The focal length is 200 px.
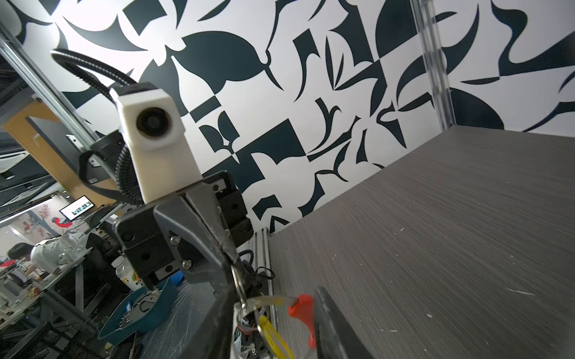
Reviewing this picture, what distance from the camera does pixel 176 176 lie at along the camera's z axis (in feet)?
0.561

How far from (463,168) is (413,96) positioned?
298mm

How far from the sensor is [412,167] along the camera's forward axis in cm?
60.1

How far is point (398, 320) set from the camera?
0.323m

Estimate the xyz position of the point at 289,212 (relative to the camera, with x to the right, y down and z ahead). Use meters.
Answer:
(0.055, 0.109, 0.770)

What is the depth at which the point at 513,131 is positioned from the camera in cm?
50.8

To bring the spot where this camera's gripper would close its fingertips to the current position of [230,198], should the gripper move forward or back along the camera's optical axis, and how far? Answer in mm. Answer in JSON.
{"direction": "forward", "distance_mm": 103}

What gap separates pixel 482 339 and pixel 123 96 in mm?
459

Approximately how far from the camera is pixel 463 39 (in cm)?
54.2

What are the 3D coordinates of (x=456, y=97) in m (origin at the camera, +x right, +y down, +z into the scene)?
(0.575, -0.252, 0.635)

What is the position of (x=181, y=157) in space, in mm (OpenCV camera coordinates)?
(-77, -19, 168)

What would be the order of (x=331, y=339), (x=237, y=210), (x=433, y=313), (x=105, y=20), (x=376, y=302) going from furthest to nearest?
(x=105, y=20) → (x=376, y=302) → (x=433, y=313) → (x=237, y=210) → (x=331, y=339)

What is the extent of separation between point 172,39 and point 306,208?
655 millimetres

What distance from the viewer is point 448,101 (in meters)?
0.660

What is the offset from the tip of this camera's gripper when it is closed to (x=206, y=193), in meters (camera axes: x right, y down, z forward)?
(-0.053, -0.042, 0.066)

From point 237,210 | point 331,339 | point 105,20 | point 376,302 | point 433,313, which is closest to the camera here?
point 331,339

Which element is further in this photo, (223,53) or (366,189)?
(366,189)

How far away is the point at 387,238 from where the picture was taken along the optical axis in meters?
0.453

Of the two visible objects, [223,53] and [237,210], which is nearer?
[237,210]

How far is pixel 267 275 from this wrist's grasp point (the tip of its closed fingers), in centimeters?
49.5

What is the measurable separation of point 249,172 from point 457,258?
563mm

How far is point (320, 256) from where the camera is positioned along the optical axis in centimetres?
51.6

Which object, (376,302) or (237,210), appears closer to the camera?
(237,210)

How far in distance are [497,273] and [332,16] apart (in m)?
0.662

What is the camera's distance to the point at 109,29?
54.0 centimetres

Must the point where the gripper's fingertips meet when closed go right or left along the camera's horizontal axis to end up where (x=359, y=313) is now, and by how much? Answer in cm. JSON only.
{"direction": "right", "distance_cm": 15.4}

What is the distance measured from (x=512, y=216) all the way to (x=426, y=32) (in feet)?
1.752
